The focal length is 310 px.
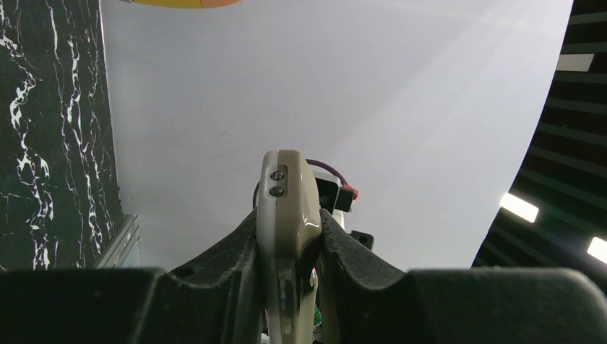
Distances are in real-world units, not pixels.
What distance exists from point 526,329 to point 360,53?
68.9 centimetres

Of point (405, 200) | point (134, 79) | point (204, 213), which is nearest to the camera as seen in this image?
point (134, 79)

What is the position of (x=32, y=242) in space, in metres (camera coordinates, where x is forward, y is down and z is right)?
(0.339, 0.079, -0.305)

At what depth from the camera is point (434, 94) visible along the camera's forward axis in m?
0.711

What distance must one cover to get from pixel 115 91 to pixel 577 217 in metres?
2.622

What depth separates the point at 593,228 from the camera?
1960mm

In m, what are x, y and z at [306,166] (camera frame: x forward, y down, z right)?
(0.121, -0.002, 0.001)

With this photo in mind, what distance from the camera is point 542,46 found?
714 mm

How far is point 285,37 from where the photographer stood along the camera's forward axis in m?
0.628

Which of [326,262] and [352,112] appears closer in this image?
[326,262]

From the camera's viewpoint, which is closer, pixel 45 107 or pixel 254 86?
pixel 45 107

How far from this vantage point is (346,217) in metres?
0.793

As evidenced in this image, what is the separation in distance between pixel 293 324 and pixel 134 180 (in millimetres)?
665

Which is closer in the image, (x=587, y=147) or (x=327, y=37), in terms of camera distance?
(x=327, y=37)

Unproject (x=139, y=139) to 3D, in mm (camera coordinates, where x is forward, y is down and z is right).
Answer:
(640, -68, -341)

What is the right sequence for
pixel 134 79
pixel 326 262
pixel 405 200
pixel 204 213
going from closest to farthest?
1. pixel 326 262
2. pixel 134 79
3. pixel 204 213
4. pixel 405 200

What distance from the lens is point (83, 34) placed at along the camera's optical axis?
0.443 m

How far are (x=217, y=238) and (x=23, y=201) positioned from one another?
1.496ft

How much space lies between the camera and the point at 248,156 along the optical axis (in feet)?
2.273

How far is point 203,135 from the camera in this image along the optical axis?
2.167 ft

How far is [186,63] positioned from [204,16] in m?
0.095

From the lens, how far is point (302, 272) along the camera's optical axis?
10.4 cm

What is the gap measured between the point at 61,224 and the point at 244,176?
0.366 metres
